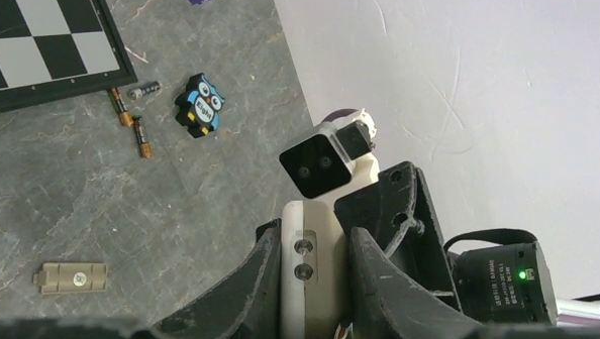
depth of the small beige cover @ (x=71, y=277) (centimeters): 36.3
range the spot at pixel (x=555, y=209) to the spot at pixel (x=141, y=234) (centimeters): 65.2
the spot at pixel (x=55, y=18) range from camera (centimeters): 37.5
depth of the spot at pixel (x=289, y=335) (centimeters): 11.3
the spot at pixel (x=85, y=307) or the spot at pixel (x=141, y=234) in front: spot at pixel (x=85, y=307)
